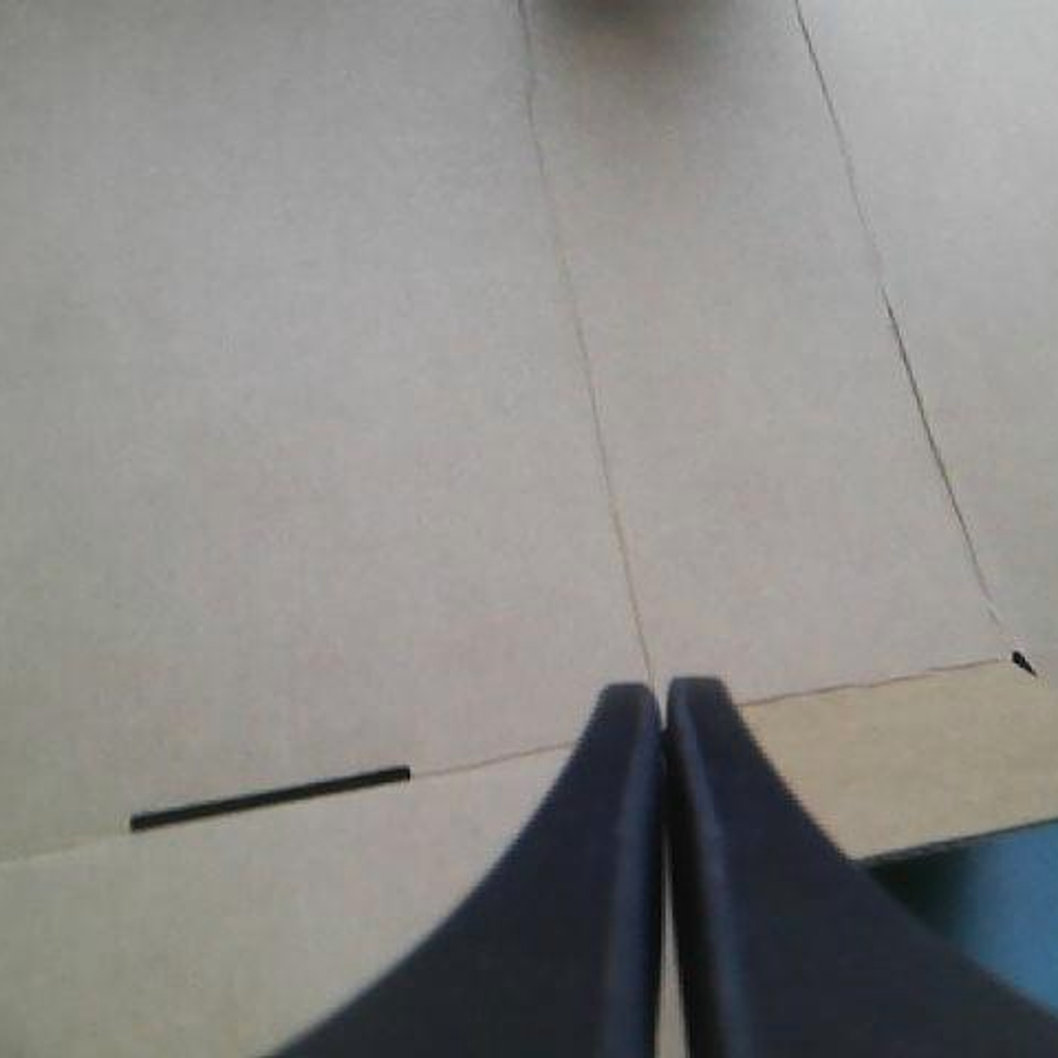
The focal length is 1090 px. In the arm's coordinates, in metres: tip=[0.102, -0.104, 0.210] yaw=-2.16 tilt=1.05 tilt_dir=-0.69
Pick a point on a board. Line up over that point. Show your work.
Board: at (397, 397)
Spot straight below the gripper: (562, 1049)
Gap right in the picture ≈ -0.057 m
Gap up in the picture ≈ 0.176 m
Picture right, in the arm's axes = (cos(yaw), sin(yaw)) = (cos(-2.16), sin(-2.16)) = (-0.556, -0.831)
Picture up, in the arm's axes = (-sin(yaw), cos(yaw)) = (0.831, -0.556)
Move = gap right × picture right + gap up × picture up = -0.057 × (-0.556, -0.831) + 0.176 × (0.831, -0.556) = (0.178, -0.050) m
New position = tip + move = (0.102, -0.104) + (0.178, -0.050) = (0.280, -0.154) m
Length of the move = √(0.178² + (-0.050)²) = 0.185 m
Lined up before moving (within 0.02 m)? 0.185 ≥ 0.02, so no
